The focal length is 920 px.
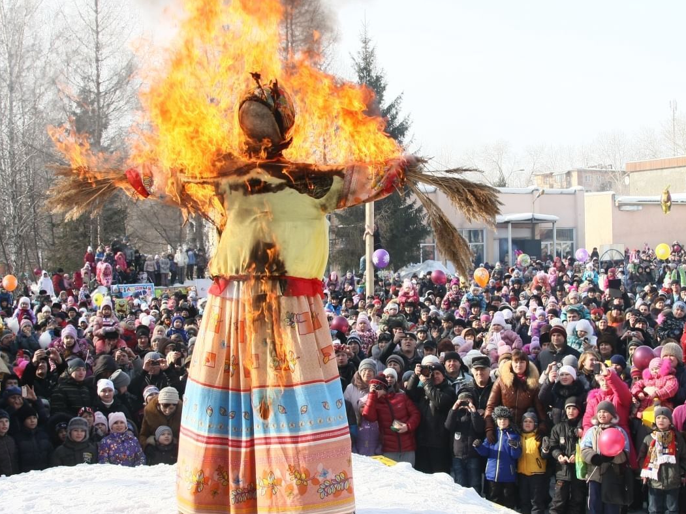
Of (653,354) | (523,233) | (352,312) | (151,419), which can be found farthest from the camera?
(523,233)

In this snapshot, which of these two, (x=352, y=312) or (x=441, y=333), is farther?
(x=352, y=312)

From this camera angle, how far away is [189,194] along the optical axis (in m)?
5.44

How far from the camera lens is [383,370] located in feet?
34.9

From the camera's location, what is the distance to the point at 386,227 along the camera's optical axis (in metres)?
35.6

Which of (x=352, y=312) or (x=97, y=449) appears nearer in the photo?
(x=97, y=449)

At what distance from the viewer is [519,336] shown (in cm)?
1378

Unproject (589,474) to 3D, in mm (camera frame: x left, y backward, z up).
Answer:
(-2339, -8599, -2066)

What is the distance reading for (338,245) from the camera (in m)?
35.6

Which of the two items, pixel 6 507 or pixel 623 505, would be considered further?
pixel 623 505

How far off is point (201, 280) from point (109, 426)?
15.9 m

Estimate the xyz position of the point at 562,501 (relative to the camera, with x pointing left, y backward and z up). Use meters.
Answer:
(-2.15, -8.90, -2.40)

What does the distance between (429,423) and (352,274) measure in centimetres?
1770

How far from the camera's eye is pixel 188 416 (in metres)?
5.25

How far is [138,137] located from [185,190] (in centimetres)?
46

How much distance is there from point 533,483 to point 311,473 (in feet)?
15.5

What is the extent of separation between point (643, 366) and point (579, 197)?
34.2 meters

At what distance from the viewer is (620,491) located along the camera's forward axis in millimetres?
8541

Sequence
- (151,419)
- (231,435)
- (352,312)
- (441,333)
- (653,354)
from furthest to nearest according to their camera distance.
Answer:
(352,312)
(441,333)
(653,354)
(151,419)
(231,435)

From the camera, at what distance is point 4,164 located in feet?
98.9

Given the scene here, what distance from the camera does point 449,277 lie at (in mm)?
24213

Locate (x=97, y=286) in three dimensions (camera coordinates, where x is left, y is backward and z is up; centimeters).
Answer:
(606, -2324, -72)

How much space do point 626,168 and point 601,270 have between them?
3842 centimetres
